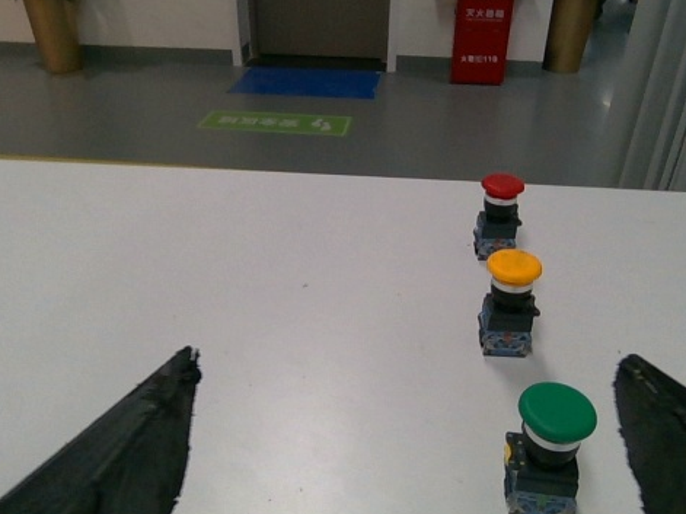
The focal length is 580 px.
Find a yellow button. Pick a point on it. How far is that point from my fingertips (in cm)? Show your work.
Where the fingertips would meet: pixel (393, 370), depth ≈ 10.0 cm
Yellow button: pixel (516, 268), depth ≈ 39.5 cm
Ahead = object depth − fingertip depth = 39.5 − 10.0 = 29.5 cm
Right of the fingertips ≈ 10.7 cm
Down from the fingertips ≈ -0.3 cm
Straight-line distance = √(ahead² + right² + down²) = √(29.5² + 10.7² + (-0.3)²) = 31.4 cm
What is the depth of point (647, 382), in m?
0.091
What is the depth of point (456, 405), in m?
0.387
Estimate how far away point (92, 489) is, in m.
0.067
